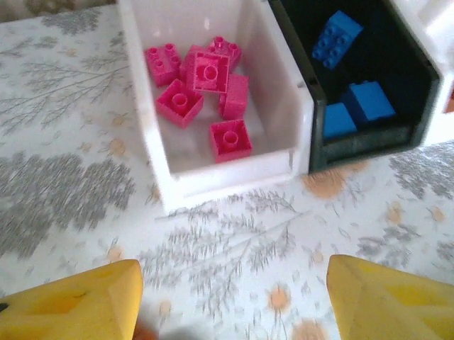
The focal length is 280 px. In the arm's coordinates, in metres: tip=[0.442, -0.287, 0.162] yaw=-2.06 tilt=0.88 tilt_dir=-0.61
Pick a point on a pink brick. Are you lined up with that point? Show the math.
Pink brick: pixel (232, 102)
Where the gripper would land if it went straight down: (208, 284)
Offset right in the picture ~ 0.014 m
Offset up in the picture ~ 0.148 m
Picture right, in the arm's axes = (cos(yaw), sin(yaw)) = (cos(-2.06), sin(-2.06)) = (-0.470, -0.883)
Picture up, in the arm's axes = (-sin(yaw), cos(yaw)) = (0.883, -0.470)
Move = offset right * picture right + offset up * picture up = 0.014 * (-0.470, -0.883) + 0.148 * (0.883, -0.470) = (0.124, -0.082) m
Goal = tip + move = (0.442, -0.287) + (0.124, -0.082) = (0.566, -0.369) m
Distance to move = sqrt(0.124**2 + (-0.082)**2) = 0.149 m
Lined up (within 0.02 m)? 0.149 >= 0.02, so no
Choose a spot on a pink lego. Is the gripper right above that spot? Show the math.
Pink lego: pixel (179, 104)
Where the gripper would land if it went straight down: (208, 284)
Offset right in the picture ~ -0.033 m
Offset up in the picture ~ 0.153 m
Picture right, in the arm's axes = (cos(yaw), sin(yaw)) = (cos(-2.06), sin(-2.06)) = (-0.470, -0.883)
Picture up, in the arm's axes = (-sin(yaw), cos(yaw)) = (0.883, -0.470)
Move = offset right * picture right + offset up * picture up = -0.033 * (-0.470, -0.883) + 0.153 * (0.883, -0.470) = (0.151, -0.043) m
Goal = tip + move = (0.442, -0.287) + (0.151, -0.043) = (0.593, -0.330) m
Distance to move = sqrt(0.151**2 + (-0.043)**2) = 0.157 m
Lined up (within 0.02 m)? 0.157 >= 0.02, so no
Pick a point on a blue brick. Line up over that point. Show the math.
Blue brick: pixel (341, 30)
Where the gripper would land if it went straight down: (208, 284)
Offset right in the picture ~ 0.124 m
Offset up in the picture ~ 0.234 m
Picture right, in the arm's axes = (cos(yaw), sin(yaw)) = (cos(-2.06), sin(-2.06)) = (-0.470, -0.883)
Picture up, in the arm's axes = (-sin(yaw), cos(yaw)) = (0.883, -0.470)
Move = offset right * picture right + offset up * picture up = 0.124 * (-0.470, -0.883) + 0.234 * (0.883, -0.470) = (0.148, -0.219) m
Goal = tip + move = (0.442, -0.287) + (0.148, -0.219) = (0.590, -0.506) m
Distance to move = sqrt(0.148**2 + (-0.219)**2) = 0.264 m
Lined up already (within 0.02 m)? 0.264 >= 0.02, so no
